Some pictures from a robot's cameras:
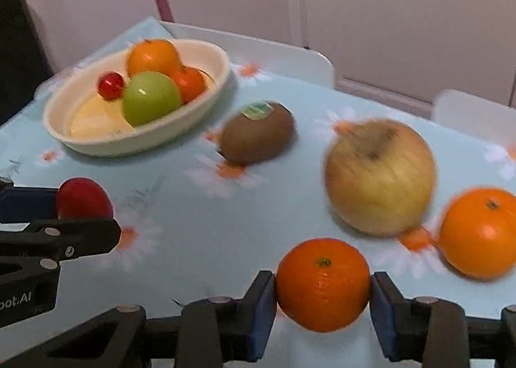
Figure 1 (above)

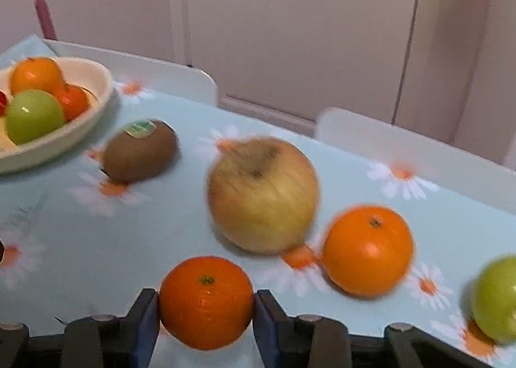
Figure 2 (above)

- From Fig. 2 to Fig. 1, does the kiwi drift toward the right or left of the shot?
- Right
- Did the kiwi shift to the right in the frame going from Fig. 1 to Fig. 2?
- No
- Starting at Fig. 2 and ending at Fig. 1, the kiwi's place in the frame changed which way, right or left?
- Right
